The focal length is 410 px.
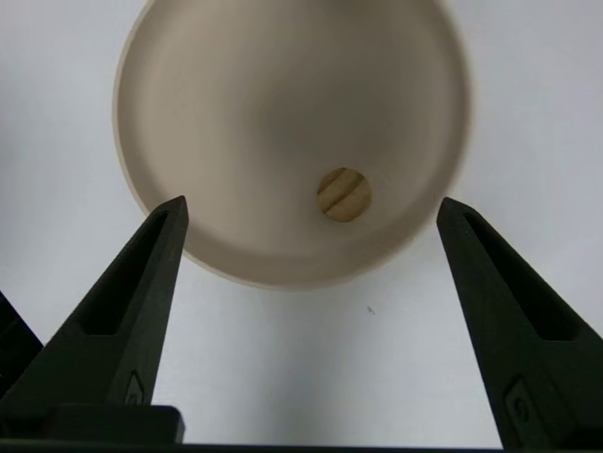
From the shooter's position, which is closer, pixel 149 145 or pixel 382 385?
pixel 149 145

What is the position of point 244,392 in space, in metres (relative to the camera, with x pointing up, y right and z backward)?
(-0.117, -0.041, -0.285)

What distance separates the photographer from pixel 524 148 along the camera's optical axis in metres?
0.29

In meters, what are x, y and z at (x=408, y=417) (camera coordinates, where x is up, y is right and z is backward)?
(-0.131, 0.073, -0.284)

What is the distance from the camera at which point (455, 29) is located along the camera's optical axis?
0.25 meters

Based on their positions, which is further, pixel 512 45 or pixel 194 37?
pixel 512 45

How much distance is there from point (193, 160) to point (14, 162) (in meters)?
0.14

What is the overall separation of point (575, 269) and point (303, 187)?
192 mm

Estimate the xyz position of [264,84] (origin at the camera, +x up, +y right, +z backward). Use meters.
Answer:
(0.097, -0.026, -0.280)

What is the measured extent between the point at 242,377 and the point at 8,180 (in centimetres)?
22.3

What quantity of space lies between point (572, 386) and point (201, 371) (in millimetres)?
253

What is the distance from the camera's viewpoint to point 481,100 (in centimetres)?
28.9

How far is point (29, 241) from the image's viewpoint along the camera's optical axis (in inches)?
11.27

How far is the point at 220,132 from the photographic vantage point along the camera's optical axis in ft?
0.91

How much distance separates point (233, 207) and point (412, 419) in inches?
7.54

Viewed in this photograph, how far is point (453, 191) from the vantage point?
0.945 feet

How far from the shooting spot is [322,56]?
0.28 m

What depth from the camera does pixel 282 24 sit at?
277 mm

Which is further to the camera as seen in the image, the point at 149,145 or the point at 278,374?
the point at 278,374

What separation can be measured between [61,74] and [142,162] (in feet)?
0.34

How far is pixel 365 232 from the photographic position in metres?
0.27
